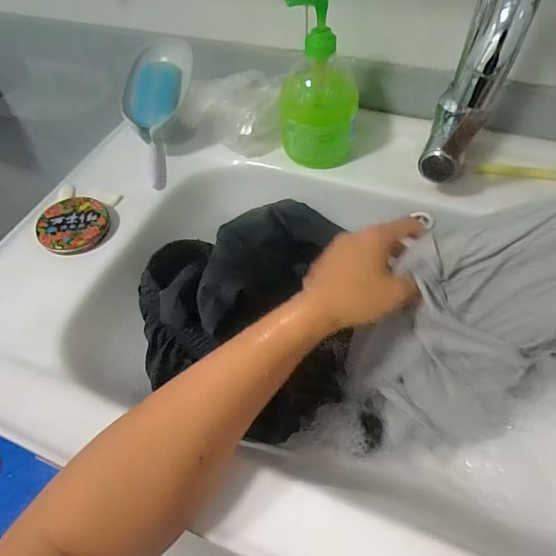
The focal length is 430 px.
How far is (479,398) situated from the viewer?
0.405 meters

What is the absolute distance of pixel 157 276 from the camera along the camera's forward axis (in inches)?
16.71

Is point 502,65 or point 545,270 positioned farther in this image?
point 545,270

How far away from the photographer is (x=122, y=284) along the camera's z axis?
16.73 inches

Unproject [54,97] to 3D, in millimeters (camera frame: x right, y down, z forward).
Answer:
(-431, -347, 833)

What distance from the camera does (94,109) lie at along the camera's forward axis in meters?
0.899

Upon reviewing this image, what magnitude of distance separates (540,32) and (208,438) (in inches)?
18.47

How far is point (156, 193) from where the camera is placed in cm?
49.6

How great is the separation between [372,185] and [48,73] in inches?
26.75

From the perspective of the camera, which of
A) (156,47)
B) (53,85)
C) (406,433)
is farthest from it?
(53,85)

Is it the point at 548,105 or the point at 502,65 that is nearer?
the point at 502,65

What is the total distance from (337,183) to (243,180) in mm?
110

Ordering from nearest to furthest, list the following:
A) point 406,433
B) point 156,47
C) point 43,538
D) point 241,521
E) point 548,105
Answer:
point 43,538 → point 241,521 → point 406,433 → point 548,105 → point 156,47

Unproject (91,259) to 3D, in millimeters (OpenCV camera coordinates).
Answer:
(-194, -20, 449)

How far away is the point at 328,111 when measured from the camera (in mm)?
451

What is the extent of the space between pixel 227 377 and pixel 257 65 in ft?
1.301

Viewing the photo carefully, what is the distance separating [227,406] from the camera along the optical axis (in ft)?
0.909

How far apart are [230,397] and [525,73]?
0.432m

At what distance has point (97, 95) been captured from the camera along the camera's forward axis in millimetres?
894

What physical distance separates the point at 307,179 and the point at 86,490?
385mm

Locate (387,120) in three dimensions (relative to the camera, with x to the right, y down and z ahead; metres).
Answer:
(0.131, -0.189, 0.516)

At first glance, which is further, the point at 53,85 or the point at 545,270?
the point at 53,85

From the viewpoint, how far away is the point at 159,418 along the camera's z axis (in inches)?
10.53
